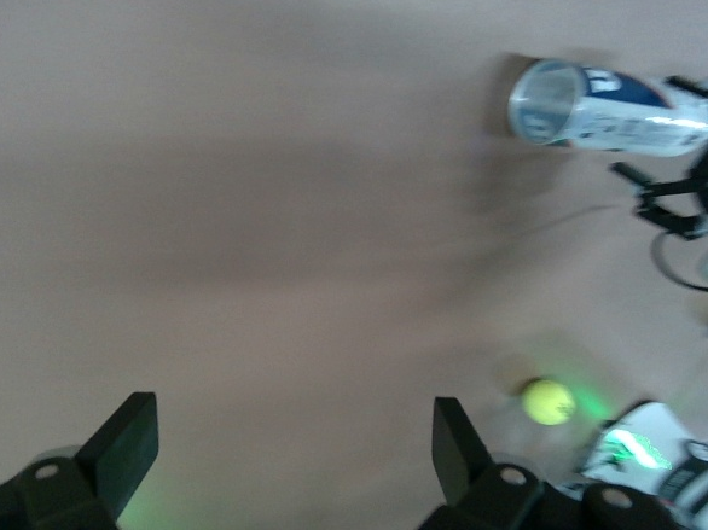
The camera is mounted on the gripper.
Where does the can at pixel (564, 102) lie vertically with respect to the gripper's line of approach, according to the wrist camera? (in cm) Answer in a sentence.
In the eye-in-hand camera, the up/down gap between the gripper's aim and the can at pixel (564, 102) is 16.4 cm up.
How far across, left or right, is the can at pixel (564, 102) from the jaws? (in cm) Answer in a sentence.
The left/right gap between the gripper fingers and the can at pixel (564, 102) measures 21.6 cm right.
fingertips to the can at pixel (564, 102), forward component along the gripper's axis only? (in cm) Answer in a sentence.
The approach-axis offset between the TCP and the can at pixel (564, 102) is 25.2 cm.
